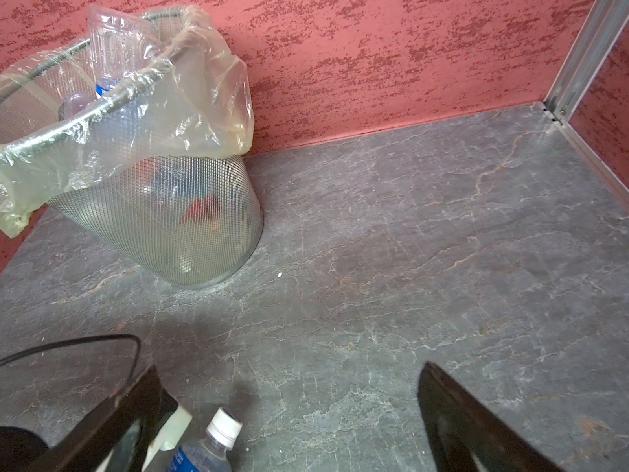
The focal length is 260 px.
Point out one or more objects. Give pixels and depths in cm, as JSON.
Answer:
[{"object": "yellowish liner bag", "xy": [199, 82], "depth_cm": 22.9}, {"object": "bin", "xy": [165, 228], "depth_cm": 29.1}]

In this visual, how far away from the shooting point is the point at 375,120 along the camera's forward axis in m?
0.553

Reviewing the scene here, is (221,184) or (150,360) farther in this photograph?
(150,360)

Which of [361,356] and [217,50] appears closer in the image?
[217,50]

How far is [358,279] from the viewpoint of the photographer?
15.04 inches

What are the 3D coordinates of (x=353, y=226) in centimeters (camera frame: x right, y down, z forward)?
(5.9, -1.5, 43.1)

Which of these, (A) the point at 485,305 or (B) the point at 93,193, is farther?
(A) the point at 485,305

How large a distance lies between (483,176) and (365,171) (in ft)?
0.583

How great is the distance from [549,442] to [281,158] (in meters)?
0.517

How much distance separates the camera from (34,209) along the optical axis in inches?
7.93

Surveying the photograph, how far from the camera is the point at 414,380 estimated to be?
1.012 feet

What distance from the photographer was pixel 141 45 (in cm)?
33.0

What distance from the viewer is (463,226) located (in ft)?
1.315

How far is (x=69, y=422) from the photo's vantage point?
333 mm

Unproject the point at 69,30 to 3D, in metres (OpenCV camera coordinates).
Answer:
(-0.412, -0.323, 0.393)

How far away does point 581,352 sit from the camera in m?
0.303

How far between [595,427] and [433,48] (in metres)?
0.488

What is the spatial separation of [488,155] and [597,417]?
0.335m
